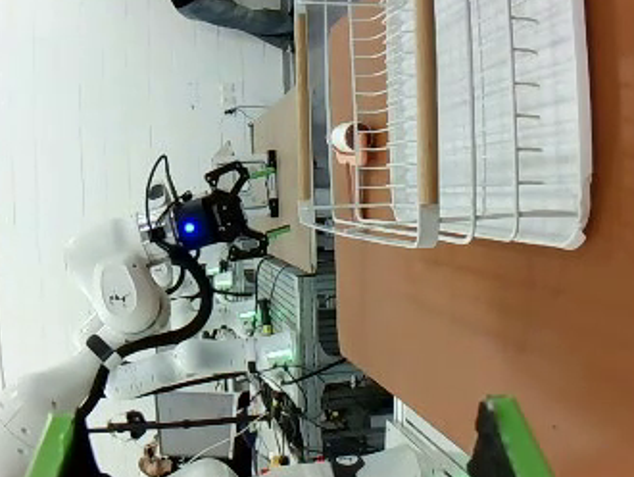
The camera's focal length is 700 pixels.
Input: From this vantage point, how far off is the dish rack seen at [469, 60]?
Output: 0.7 meters
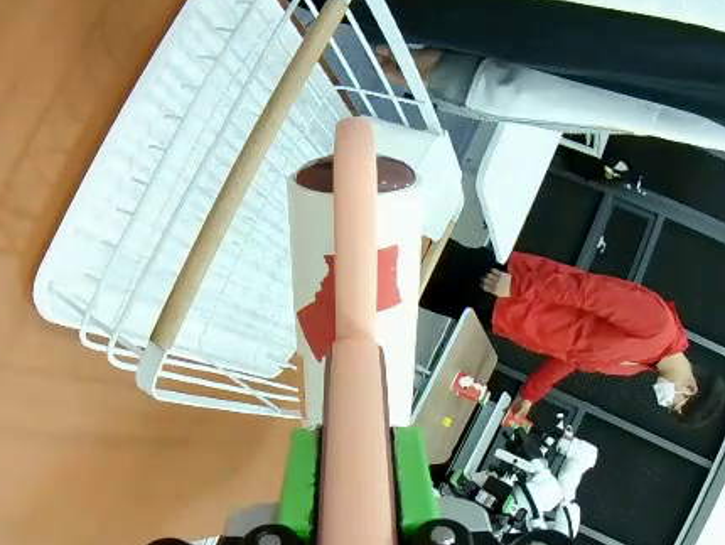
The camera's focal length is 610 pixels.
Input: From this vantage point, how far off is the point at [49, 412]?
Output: 0.4 meters
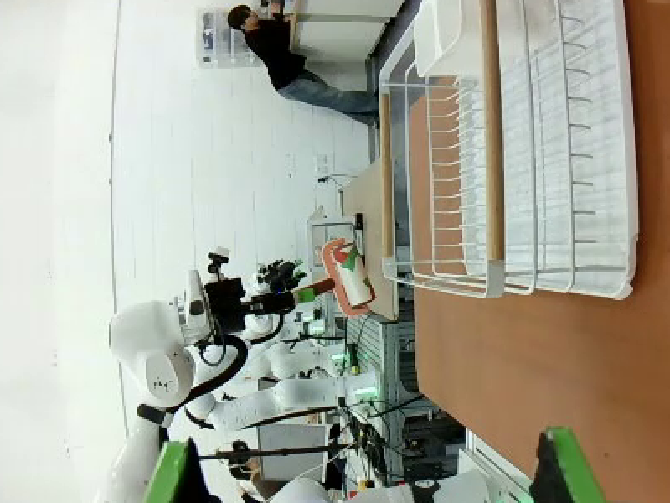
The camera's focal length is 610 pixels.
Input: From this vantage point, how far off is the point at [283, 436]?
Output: 2.8 meters
